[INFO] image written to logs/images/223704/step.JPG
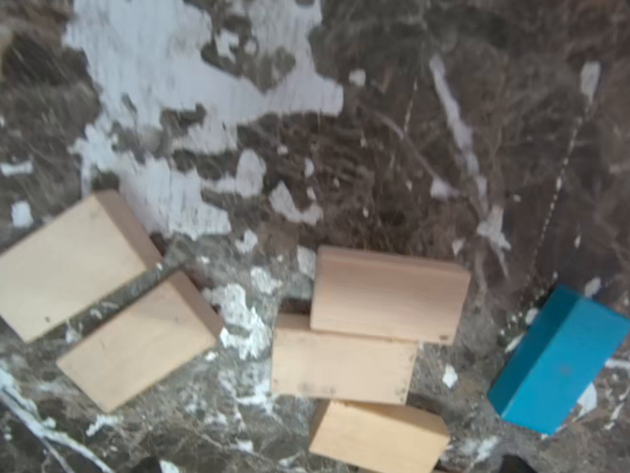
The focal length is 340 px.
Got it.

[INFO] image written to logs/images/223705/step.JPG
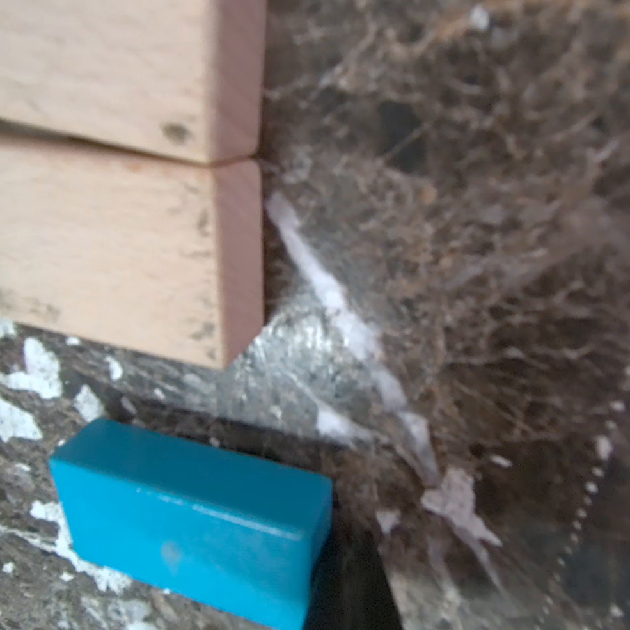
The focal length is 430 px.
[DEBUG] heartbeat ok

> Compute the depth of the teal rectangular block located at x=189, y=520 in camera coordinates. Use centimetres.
About 8.4cm from the camera.
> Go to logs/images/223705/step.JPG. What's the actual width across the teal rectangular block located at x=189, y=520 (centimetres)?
My estimate is 3.2cm.
